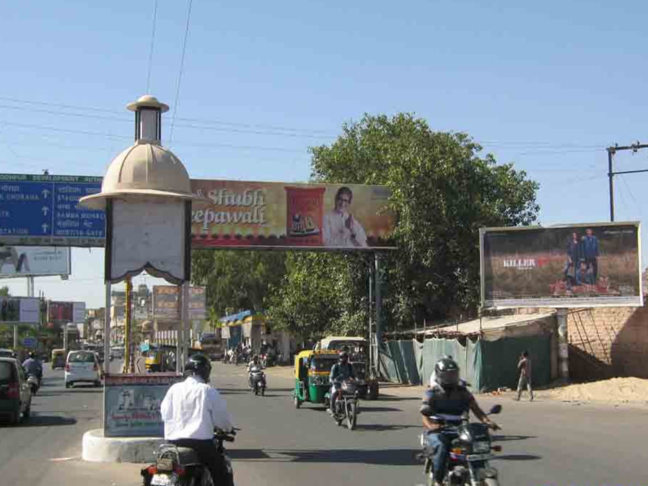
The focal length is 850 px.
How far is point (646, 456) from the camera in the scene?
12773 millimetres

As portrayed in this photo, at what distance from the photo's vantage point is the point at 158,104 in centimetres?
1480

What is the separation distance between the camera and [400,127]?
150 feet

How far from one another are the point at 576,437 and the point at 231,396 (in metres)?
17.6

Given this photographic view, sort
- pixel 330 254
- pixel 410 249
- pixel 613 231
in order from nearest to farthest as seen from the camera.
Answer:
1. pixel 613 231
2. pixel 410 249
3. pixel 330 254

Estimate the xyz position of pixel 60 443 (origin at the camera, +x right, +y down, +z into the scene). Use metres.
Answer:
(-4.95, 3.79, 16.19)

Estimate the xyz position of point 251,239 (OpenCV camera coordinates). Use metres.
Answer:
(-2.98, -0.16, 35.32)

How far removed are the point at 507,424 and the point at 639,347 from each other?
13627 millimetres

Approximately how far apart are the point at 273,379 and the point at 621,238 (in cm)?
2292

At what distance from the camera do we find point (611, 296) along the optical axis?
3013 cm

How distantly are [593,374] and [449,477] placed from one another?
82.6 ft

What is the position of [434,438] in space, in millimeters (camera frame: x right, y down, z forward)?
(1063, 1893, 8139)

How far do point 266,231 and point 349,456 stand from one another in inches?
882

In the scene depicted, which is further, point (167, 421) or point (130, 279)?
point (130, 279)

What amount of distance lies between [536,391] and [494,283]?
4.50 m

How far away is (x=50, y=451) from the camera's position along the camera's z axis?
14898mm

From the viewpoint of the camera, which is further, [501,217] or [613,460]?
[501,217]

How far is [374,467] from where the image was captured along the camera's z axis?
1212cm

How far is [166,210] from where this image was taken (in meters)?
14.2

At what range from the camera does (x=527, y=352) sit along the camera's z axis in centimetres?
2757

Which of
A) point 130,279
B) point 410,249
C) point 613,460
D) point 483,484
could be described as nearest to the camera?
point 483,484

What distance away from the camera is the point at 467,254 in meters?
37.0
